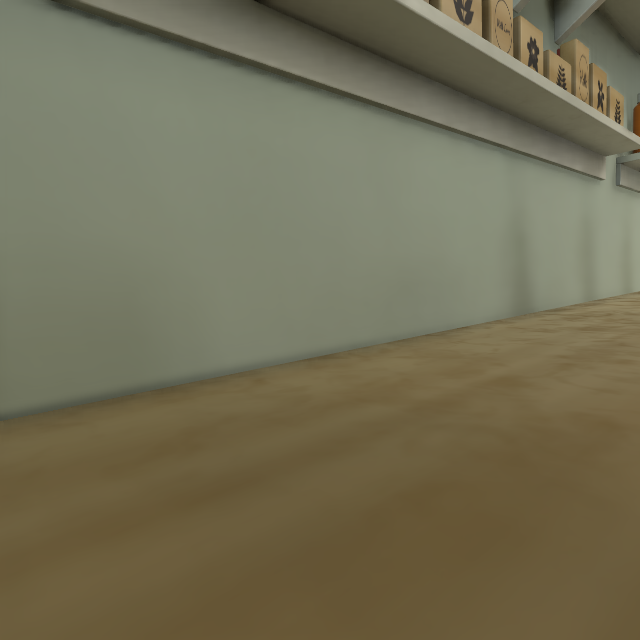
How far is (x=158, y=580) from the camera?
0.270 feet

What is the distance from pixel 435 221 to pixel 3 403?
367 mm

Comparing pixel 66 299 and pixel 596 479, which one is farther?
pixel 66 299

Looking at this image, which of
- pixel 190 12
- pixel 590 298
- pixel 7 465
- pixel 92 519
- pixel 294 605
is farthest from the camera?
pixel 590 298

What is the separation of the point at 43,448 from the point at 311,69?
284 mm

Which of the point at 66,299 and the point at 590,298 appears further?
the point at 590,298

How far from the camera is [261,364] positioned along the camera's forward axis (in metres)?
0.288

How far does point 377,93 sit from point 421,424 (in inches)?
11.35

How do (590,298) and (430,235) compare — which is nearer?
(430,235)

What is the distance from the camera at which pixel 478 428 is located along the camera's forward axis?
153mm

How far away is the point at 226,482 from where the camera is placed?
12.2 centimetres

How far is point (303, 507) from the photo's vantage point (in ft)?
0.348

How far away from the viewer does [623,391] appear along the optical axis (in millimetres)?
189

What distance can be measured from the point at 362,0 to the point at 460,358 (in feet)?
0.802

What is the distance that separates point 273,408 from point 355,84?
26.5cm

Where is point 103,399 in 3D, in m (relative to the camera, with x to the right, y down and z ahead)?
(-0.118, 0.043, 0.225)

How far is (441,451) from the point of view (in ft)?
0.444

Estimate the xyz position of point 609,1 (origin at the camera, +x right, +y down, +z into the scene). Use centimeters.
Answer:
(44.5, -48.9, 63.7)

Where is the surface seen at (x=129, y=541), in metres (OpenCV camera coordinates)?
(-0.044, 0.051, 0.096)

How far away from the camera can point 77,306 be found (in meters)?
0.216

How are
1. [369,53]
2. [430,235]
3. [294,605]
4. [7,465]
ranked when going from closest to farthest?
[294,605] → [7,465] → [369,53] → [430,235]

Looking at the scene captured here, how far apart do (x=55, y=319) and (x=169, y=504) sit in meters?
0.145

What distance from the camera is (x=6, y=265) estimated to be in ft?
0.644
